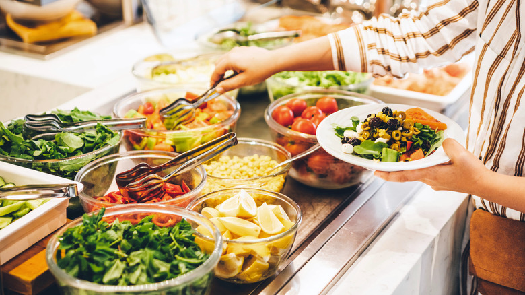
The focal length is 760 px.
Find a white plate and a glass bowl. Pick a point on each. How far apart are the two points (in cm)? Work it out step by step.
White plate: at (370, 164), depth ≈ 116.8 cm
Glass bowl: at (126, 161), depth ≈ 128.7 cm
Difference in the image plane ≈ 39.4 cm
Depth difference = 128.7 - 116.8 = 11.9 cm
Distance = √(difference in the image plane² + depth difference²) = √(39.4² + 11.9²) = 41.2 cm
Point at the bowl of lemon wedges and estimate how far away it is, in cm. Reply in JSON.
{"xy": [250, 231], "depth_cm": 110.8}
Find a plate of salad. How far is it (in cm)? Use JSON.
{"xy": [388, 136], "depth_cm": 121.8}
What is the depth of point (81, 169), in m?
1.221
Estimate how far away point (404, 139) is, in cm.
122.2
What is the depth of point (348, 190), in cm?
141.8
